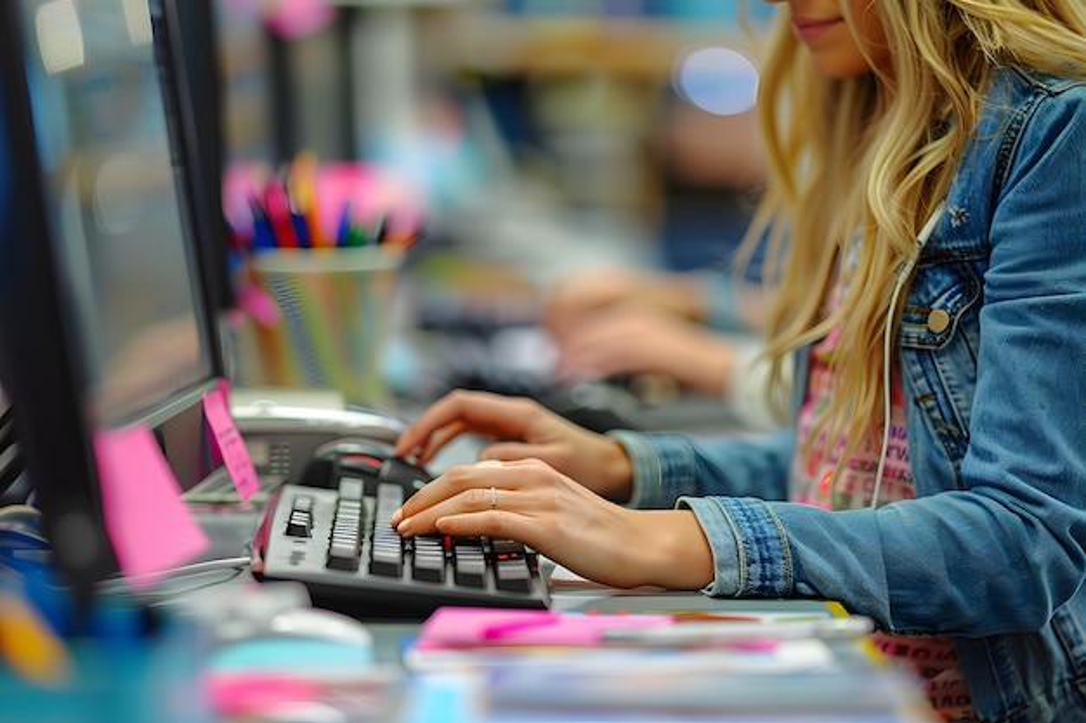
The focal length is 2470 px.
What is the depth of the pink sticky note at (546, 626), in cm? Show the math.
Edge pixels: (422, 626), (668, 625)
True size parallel to the image plane: about 12.2 cm
Size in pixels = sqrt((668 - 422)^2 + (626 - 625)^2) = 246 px
Depth = focal length * true size / size in pixels = 2470 * 12.2 / 246 = 122.5 cm
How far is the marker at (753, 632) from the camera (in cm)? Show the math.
Edge pixels: (601, 636), (872, 627)
True size parallel to the image plane: about 13.3 cm
Size in pixels = sqrt((872 - 601)^2 + (636 - 627)^2) = 271 px
Depth = focal length * true size / size in pixels = 2470 * 13.3 / 271 = 121.2 cm
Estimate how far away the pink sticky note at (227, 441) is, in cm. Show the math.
Edge pixels: (213, 390), (248, 500)
True size parallel to the image plane: about 7.0 cm
Size in pixels = sqrt((248 - 213)^2 + (500 - 390)^2) = 115 px
Depth = focal length * true size / size in pixels = 2470 * 7.0 / 115 = 150.3 cm
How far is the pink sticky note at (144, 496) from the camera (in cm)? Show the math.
Edge pixels: (100, 431), (172, 568)
True size parallel to the image plane: about 7.8 cm
Size in pixels = sqrt((172 - 100)^2 + (568 - 431)^2) = 155 px
Depth = focal length * true size / size in pixels = 2470 * 7.8 / 155 = 124.3 cm
